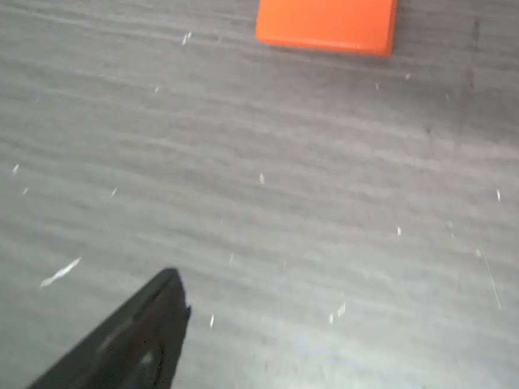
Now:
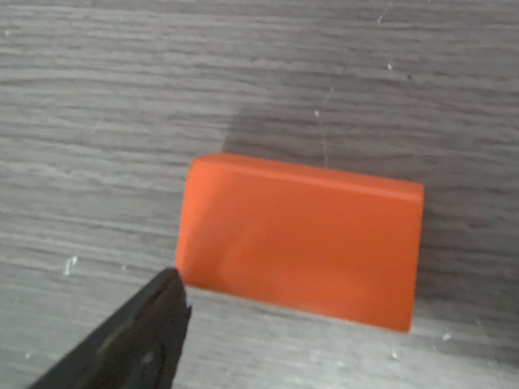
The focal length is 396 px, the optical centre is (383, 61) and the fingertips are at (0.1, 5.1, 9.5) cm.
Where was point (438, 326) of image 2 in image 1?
[403, 70]
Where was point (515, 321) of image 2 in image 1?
[446, 67]
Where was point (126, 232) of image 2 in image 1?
[223, 19]
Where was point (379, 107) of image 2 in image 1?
out of view
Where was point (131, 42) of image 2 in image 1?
out of view
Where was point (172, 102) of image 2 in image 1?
out of view
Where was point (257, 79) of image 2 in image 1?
out of view
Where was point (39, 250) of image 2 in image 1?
[168, 29]
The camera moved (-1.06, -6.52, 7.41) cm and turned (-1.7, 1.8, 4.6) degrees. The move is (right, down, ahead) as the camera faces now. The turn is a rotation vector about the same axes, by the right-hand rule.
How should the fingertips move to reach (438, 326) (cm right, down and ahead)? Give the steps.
Match in image 1: (403, 70)
Lens distortion: small
Corrected for the turn = (403, 70) rotated by (1.7, -1.8, -4.6) degrees = (391, 57)
Parallax in y = 57 - 326 = -269 px
Pixels from centre = 57 - 61 = -4 px
Depth = (focal length · move down - pixels from centre · move ahead) / parallax = (396 · (-6.52) - (-4) · 7.41) / (-269) = (-2581.92 - (-29.64)) / (-269) = -2552.28 / (-269) = 9.5 cm
Right of the camera ≈ 1.4 cm
Down from the camera ≈ 5.9 cm
Offset = (right, down, depth) - fingertips = (1.4, 5.9, 9.5) - (0.1, 5.1, 9.5) = (1.3, 0.8, 0.0) cm
Would the fingertips close on that exact spot? yes
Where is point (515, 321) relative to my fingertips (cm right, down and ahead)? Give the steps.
Match in image 1: (446, 67)
Lens distortion: small
Corrected for the turn = (446, 67) rotated by (1.7, -1.8, -4.6) degrees = (433, 51)
Parallax in y = 51 - 321 = -270 px
Pixels from centre = 51 - 61 = -10 px
Depth = (focal length · move down - pixels from centre · move ahead) / parallax = (396 · (-6.52) - (-10) · 7.41) / (-270) = (-2581.92 - (-74.1)) / (-270) = -2507.82 / (-270) = 9.3 cm
Right of the camera ≈ 3.1 cm
Down from the camera ≈ 5.7 cm
Offset = (right, down, depth) - fingertips = (3.1, 5.7, 9.3) - (0.1, 5.1, 9.5) = (3.0, 0.6, -0.2) cm
Would the fingertips close on that exact spot? maybe
